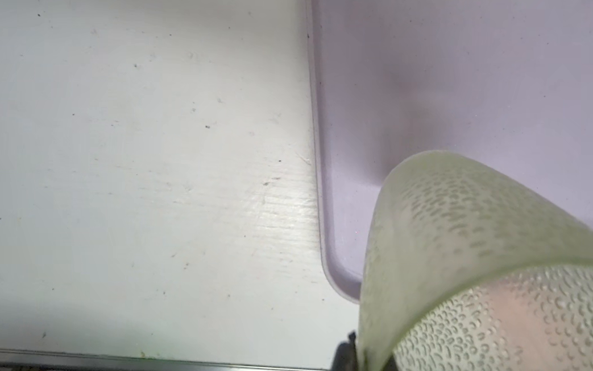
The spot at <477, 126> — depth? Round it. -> 21 centimeters.
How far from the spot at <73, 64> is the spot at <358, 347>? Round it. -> 20 centimeters.
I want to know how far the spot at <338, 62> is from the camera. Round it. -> 20 centimeters.
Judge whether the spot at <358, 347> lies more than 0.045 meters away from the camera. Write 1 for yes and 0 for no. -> 1
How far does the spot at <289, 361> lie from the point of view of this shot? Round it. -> 27 centimeters.
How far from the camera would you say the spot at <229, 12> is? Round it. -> 20 centimeters.
